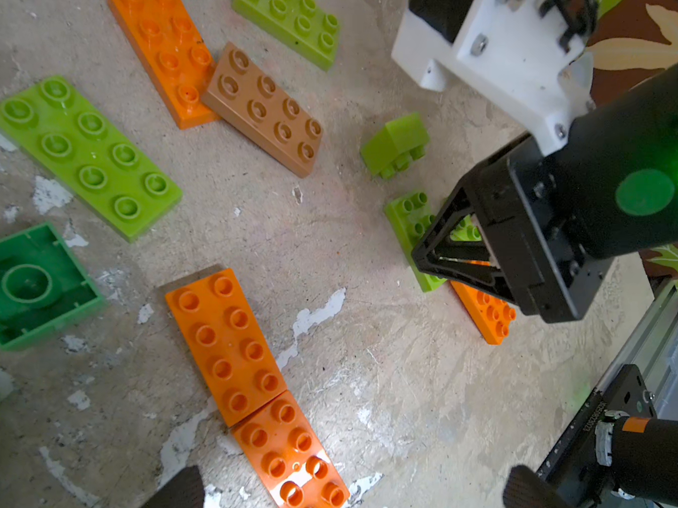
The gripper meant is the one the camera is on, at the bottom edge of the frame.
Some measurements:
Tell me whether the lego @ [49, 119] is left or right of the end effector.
The lego @ [49, 119]? left.

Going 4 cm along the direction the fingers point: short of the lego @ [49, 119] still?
Yes

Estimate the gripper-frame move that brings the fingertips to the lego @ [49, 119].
It's 12.6 cm left, 8.6 cm up and 9.1 cm forward.

